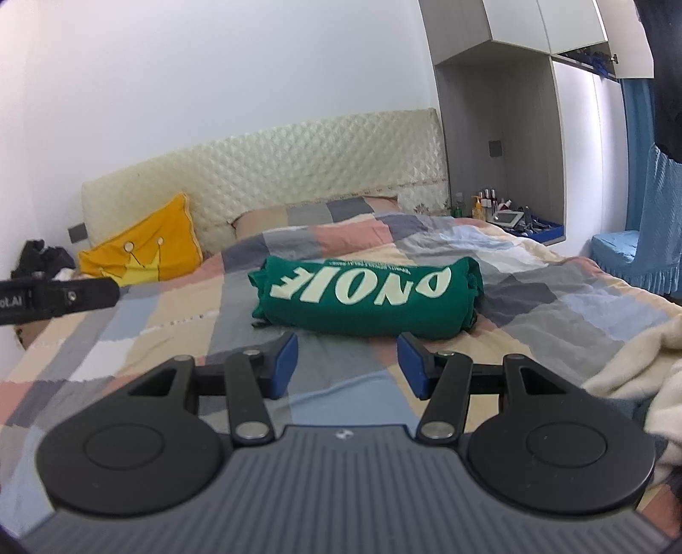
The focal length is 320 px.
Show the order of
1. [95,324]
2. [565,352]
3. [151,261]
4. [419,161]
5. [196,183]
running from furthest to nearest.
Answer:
[419,161], [196,183], [151,261], [95,324], [565,352]

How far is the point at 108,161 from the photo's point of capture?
1.13m

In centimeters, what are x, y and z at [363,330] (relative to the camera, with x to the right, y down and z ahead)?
(2.6, 11.1, 52.3)

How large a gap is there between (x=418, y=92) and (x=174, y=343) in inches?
57.14

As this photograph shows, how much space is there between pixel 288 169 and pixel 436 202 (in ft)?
2.30

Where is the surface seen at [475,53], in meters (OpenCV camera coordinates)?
(0.521, -0.860, 0.996)

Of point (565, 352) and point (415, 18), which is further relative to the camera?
point (415, 18)

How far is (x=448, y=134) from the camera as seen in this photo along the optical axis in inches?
52.51

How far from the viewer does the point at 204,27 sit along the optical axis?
3.480ft

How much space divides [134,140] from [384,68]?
4.039 feet

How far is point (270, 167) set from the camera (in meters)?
1.27

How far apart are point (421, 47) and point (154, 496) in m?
1.71

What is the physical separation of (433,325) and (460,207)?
1.07 m

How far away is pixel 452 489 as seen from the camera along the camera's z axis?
40 mm

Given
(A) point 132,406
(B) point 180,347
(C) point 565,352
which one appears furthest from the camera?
(B) point 180,347

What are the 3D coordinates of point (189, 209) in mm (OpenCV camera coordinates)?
(-665, -233, 1192)

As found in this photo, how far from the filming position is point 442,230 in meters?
1.05

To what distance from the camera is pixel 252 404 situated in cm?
6.5

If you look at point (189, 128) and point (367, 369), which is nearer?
point (367, 369)

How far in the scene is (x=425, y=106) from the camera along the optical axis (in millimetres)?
1378

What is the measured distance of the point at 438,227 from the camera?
1.09 metres

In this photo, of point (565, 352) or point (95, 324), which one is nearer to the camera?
point (565, 352)

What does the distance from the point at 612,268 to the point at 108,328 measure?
6.252ft
